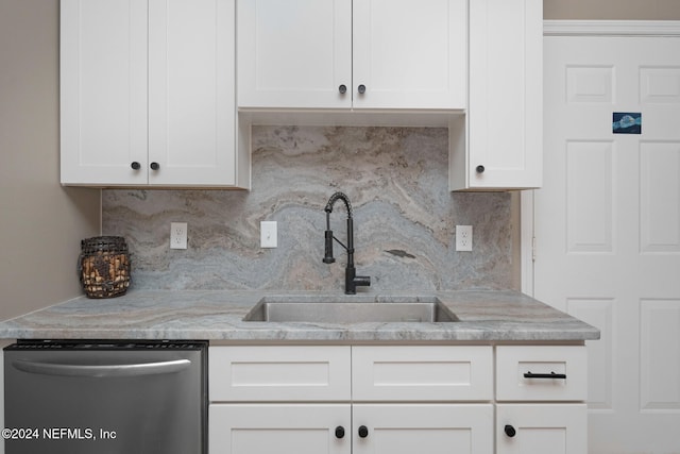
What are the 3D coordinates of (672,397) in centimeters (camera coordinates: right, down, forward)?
(157, 80, 203)

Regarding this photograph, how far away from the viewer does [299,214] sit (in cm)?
196

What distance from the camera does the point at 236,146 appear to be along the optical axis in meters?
1.65

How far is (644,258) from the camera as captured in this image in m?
2.02

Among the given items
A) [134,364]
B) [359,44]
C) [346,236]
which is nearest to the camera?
[134,364]

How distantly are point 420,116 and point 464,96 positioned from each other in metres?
0.21

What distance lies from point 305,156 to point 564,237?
1.28m

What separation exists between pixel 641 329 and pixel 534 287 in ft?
1.77

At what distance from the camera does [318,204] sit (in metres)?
1.96

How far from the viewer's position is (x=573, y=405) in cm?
131

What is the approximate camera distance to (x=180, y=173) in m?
1.64

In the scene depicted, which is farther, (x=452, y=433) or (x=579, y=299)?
(x=579, y=299)

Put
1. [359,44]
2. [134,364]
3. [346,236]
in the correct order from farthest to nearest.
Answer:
[346,236], [359,44], [134,364]

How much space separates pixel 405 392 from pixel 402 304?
0.59 m

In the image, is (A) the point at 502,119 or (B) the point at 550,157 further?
(B) the point at 550,157

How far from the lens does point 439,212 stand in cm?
197

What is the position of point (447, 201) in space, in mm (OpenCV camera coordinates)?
(494, -117, 1964)

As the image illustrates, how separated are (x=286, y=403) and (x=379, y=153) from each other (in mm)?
1144

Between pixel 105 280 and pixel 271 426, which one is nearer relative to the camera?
pixel 271 426

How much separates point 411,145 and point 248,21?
2.81 ft

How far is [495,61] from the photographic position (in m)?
1.64

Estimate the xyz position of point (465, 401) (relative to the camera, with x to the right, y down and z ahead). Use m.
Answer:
(0.39, 0.54, 1.32)

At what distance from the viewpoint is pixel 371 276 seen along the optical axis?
1968mm
